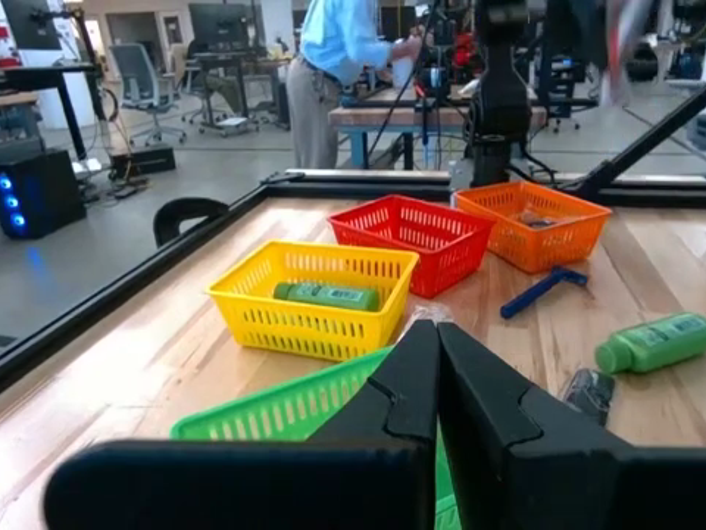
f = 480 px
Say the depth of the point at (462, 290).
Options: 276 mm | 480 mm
480 mm
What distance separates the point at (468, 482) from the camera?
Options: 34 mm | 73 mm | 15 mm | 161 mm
73 mm
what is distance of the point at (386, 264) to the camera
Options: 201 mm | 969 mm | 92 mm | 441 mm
441 mm
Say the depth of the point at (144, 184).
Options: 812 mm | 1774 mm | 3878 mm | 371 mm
3878 mm
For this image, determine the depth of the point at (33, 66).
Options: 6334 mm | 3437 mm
3437 mm
